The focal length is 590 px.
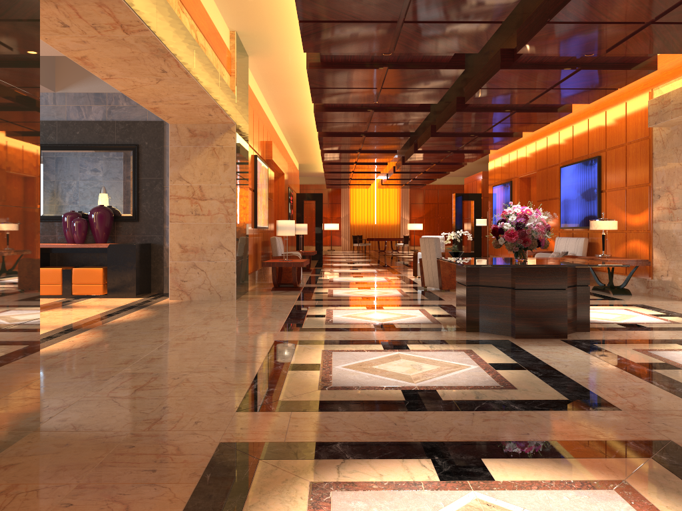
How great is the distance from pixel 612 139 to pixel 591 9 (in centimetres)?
608

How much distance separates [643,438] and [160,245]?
859cm

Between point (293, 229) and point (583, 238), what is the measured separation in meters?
5.98

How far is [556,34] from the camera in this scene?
6641 millimetres

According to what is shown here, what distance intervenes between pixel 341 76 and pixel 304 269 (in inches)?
318

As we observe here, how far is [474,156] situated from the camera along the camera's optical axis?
17422 millimetres

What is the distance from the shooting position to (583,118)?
500 inches

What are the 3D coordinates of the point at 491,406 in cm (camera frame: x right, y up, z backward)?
(91, -106, -360)

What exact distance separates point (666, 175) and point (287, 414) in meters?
8.52

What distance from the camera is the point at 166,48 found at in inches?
212

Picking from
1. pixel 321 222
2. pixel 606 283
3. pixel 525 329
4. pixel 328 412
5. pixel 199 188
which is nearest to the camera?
pixel 328 412

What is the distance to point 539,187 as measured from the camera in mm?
15303

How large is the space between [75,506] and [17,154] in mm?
1728

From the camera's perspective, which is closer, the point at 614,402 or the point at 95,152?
the point at 614,402

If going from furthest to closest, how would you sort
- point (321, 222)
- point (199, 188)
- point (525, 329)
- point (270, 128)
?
point (321, 222), point (270, 128), point (199, 188), point (525, 329)

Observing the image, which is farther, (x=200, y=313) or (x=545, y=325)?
(x=200, y=313)

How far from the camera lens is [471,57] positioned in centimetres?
1049

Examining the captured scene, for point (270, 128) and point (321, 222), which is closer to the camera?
point (270, 128)

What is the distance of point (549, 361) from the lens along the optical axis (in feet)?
15.8

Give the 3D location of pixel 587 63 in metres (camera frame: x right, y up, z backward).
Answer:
(3.37, 2.31, -8.07)

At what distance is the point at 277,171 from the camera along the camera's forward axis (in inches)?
645

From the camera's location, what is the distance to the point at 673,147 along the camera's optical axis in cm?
935

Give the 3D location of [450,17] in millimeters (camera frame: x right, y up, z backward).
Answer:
(1133, 2219, -6105)
